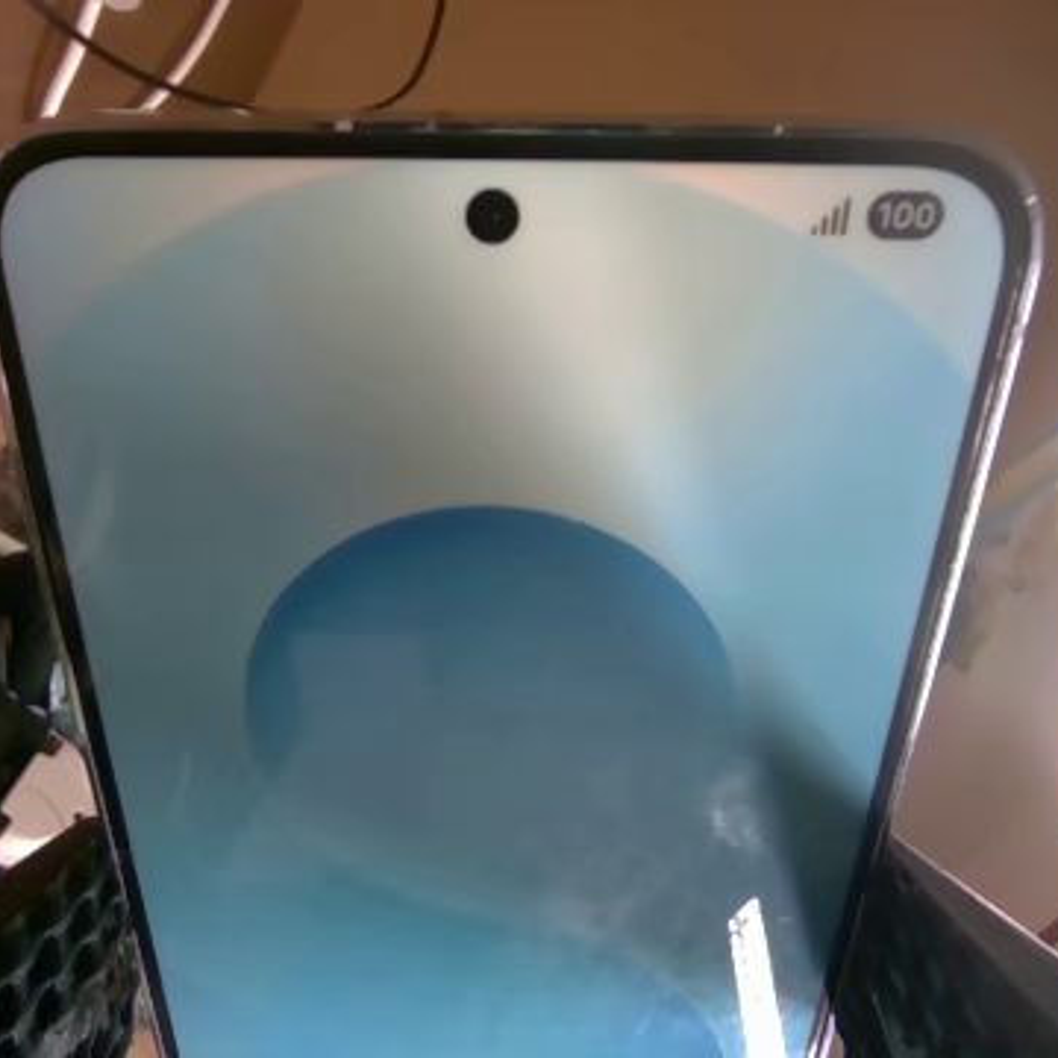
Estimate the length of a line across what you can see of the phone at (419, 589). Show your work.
Physical span ~ 7.0 cm
Edge pixels: (51, 589), (950, 589)
Apparent span = 950 - 51 = 899 px
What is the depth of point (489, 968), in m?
0.091
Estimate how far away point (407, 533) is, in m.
0.072
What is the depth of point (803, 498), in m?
0.070
